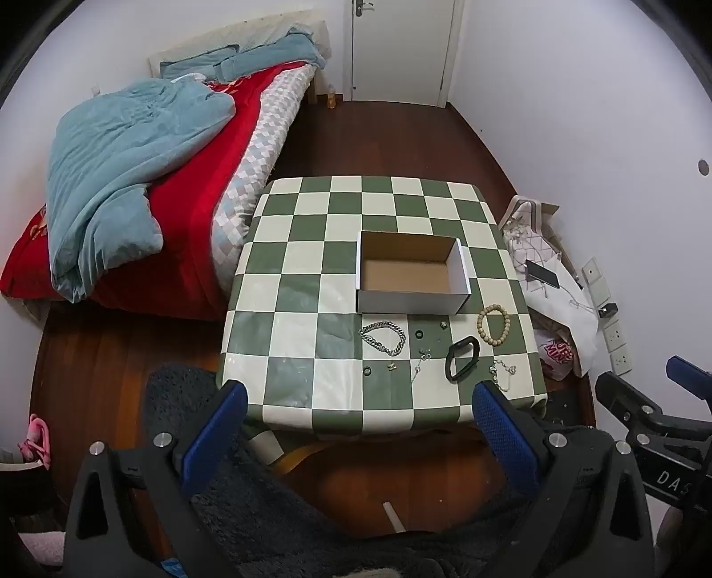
<question>Can you tell me whether the point at [422, 506] or the point at [461, 138] is closer to the camera?</question>
<answer>point at [422, 506]</answer>
<question>How far from the camera would you say the point at [345, 377] is? Measure in cm. Just the number.</question>
<answer>41</answer>
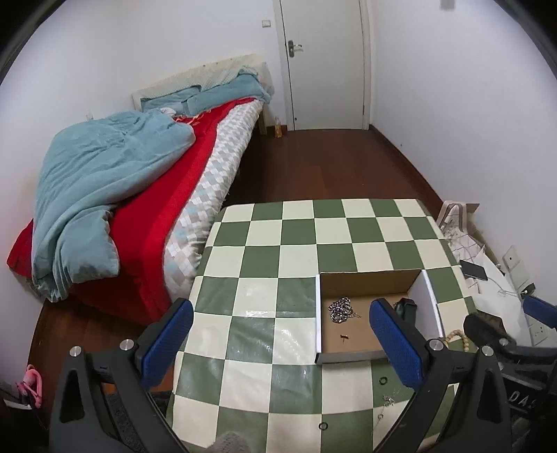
<question>Can you tell me whether the point at [359, 63] or the point at [408, 75] is closer to the camera?</question>
<answer>point at [408, 75]</answer>
<question>How far from the camera would you say the point at [376, 164] is? Measure in cm. Just the number.</question>
<answer>153</answer>
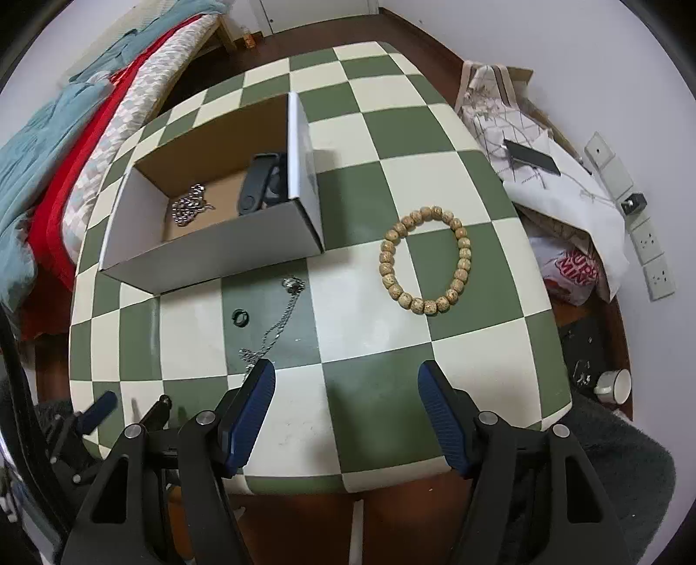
<question>Can you tell me whether the point at [380, 124] or the point at [383, 409] is closer to the camera?</question>
<answer>point at [383, 409]</answer>
<question>How far from the camera would you say the point at [379, 320] is? Measure in cm. Just the number.</question>
<answer>18</answer>
